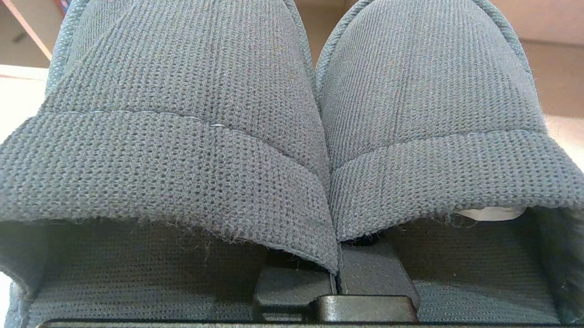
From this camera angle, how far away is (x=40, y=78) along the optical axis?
0.871m

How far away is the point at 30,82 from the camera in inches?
34.96

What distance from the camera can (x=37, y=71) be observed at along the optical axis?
834mm

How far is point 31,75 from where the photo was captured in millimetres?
861
